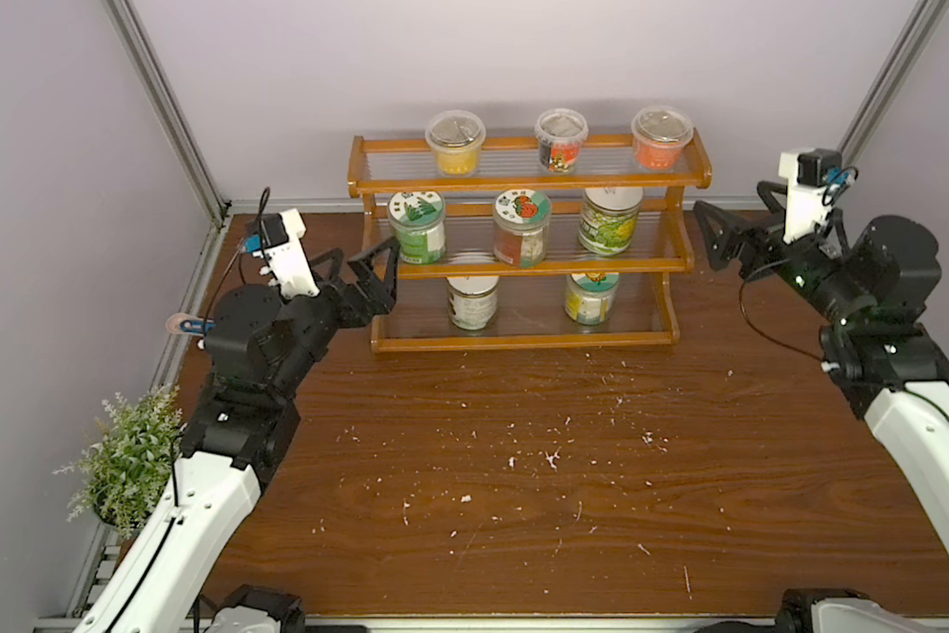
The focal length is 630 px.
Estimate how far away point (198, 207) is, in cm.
124.3
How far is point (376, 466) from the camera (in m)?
0.911
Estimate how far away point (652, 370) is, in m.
1.009
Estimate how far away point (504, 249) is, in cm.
93.3
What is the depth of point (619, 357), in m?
1.018
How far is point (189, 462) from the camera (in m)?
0.524
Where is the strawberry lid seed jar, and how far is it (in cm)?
(522, 215), 88.7 cm
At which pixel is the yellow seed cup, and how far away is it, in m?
(455, 136), 0.837 m
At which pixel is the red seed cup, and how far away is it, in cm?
(560, 132), 84.1 cm
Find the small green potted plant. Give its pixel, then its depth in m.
(132, 431), 0.757 m
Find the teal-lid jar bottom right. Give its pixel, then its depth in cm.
(589, 299), 100.0 cm
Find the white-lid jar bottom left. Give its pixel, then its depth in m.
(472, 298), 0.977 m
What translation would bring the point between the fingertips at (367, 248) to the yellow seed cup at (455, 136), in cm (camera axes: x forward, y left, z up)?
10.5, -9.8, 15.0
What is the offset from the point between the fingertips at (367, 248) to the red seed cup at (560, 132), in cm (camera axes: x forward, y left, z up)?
10.9, -23.8, 15.7
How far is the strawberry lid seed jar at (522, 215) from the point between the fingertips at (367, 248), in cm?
25.0
